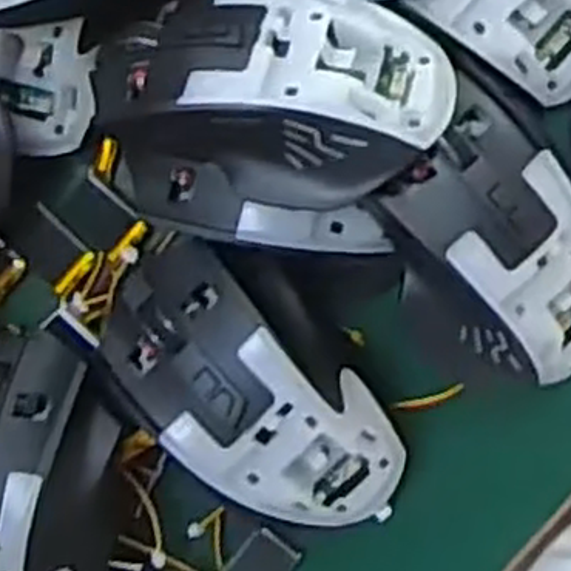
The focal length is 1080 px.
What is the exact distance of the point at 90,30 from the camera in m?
0.366

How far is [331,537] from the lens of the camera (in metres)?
0.413

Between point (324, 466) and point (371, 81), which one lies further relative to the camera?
point (324, 466)

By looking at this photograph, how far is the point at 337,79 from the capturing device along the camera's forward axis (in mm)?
321

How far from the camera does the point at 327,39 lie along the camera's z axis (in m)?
0.328

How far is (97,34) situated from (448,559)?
0.230m

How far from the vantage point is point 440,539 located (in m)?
0.413

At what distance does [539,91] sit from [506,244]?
68 mm

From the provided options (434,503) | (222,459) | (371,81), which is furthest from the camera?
(434,503)

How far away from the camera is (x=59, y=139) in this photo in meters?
0.388

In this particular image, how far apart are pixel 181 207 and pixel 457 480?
5.63 inches

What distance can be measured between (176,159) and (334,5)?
7.8 centimetres

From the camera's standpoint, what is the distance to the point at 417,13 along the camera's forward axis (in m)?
0.351

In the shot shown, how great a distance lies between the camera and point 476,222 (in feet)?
1.128

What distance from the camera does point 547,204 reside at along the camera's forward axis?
1.147ft

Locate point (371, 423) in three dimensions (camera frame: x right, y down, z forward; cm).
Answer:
(3.0, 4.7, 38.4)

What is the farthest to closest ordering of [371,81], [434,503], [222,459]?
[434,503], [222,459], [371,81]

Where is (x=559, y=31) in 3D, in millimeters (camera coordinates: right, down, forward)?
(98, -90, 378)

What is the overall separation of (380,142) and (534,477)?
0.149 m

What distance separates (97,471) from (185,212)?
9.3cm

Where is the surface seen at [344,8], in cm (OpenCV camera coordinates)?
(1.9, -8.7, 33.2)
